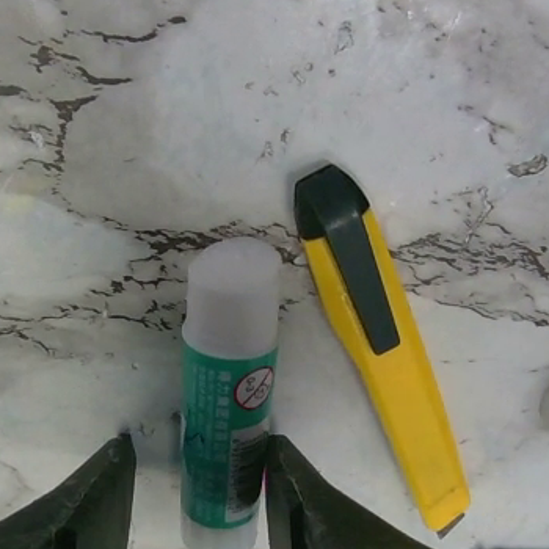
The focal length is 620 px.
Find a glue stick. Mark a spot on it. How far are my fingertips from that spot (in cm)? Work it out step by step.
Where the fingertips would meet: at (198, 447), depth ~ 14.9 cm
Glue stick: at (234, 298), depth ~ 11.5 cm
Forward = object depth - fingertip depth = 11.5 - 14.9 = -3.4 cm
Right of the fingertips ~ 0.8 cm
Down from the fingertips ~ -3.2 cm
Straight-line distance = sqrt(forward**2 + right**2 + down**2) = sqrt((-3.4)**2 + 0.8**2 + (-3.2)**2) = 4.7 cm
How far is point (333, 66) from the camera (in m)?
0.106
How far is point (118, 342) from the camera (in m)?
0.135
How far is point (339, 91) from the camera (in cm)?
10.8
